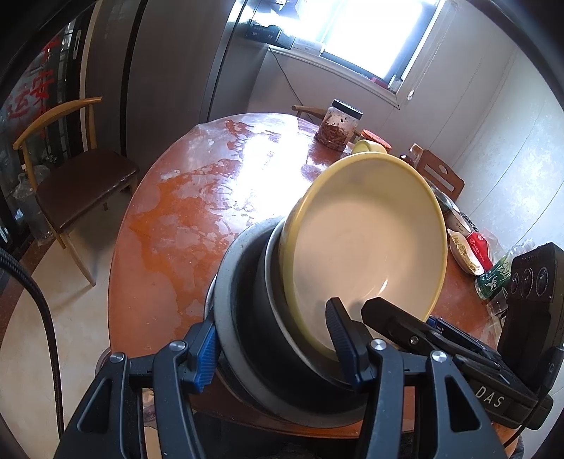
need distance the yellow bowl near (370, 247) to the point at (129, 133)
That's roughly 120.2 cm.
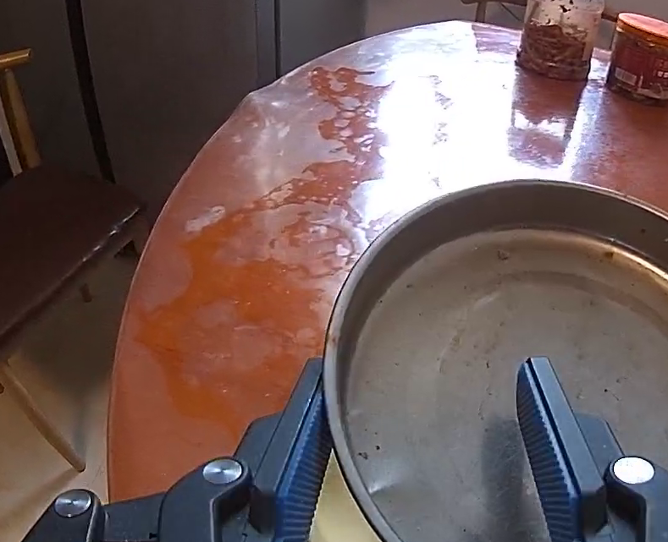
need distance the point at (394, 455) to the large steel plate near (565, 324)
That's roughly 6.6 cm.
